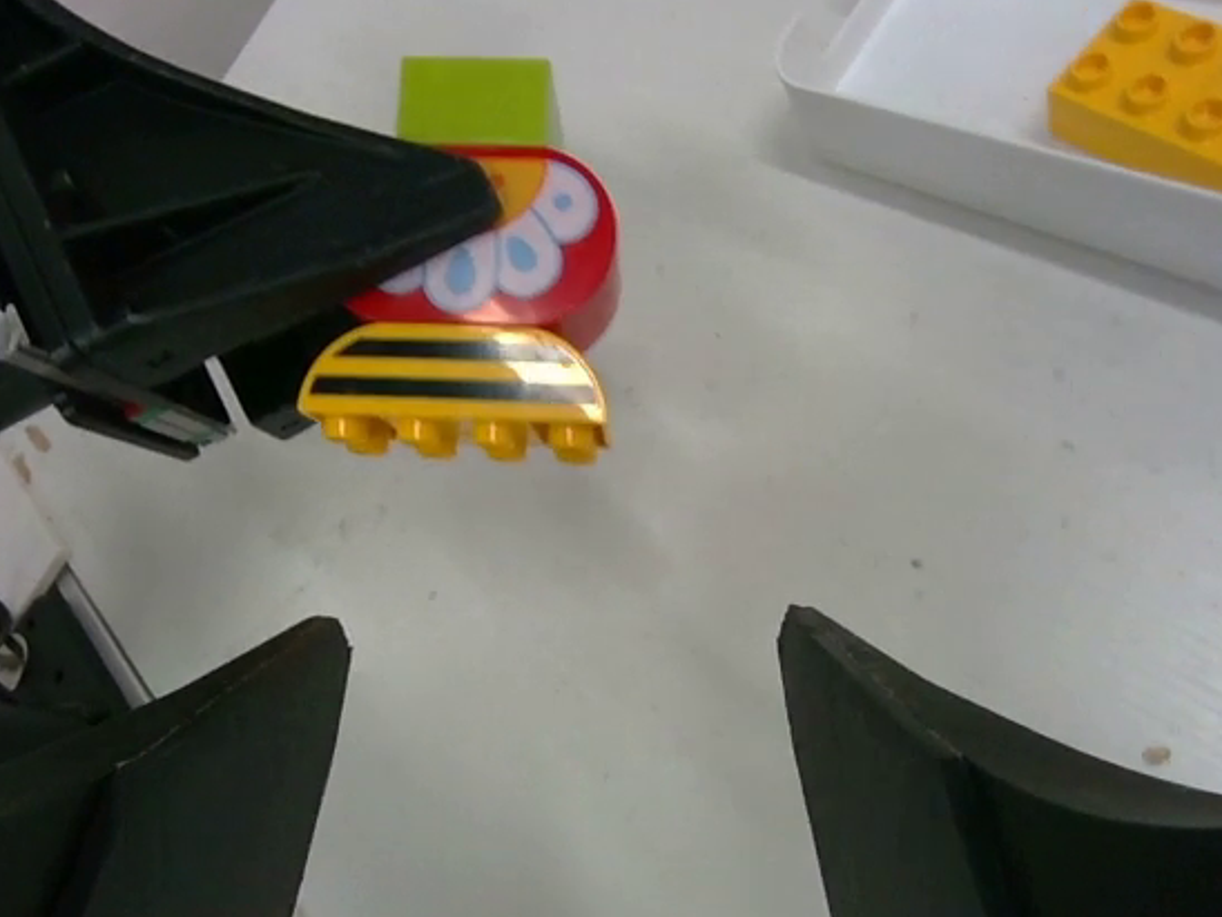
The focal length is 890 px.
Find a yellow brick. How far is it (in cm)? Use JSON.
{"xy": [1180, 97], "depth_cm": 21.6}
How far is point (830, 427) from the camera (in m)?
0.261
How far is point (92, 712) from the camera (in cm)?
37.2
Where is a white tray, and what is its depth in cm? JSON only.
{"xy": [917, 92], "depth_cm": 27.5}
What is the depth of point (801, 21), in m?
0.264
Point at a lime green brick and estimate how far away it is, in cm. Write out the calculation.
Location: (458, 99)
Endpoints: (400, 102), (556, 102)
Span in the image = 556 − 400 = 156 px
Physical span ≈ 3.3 cm
Distance = focal length × physical span / span in the image = 890 × 3.3 / 156 = 18.8 cm
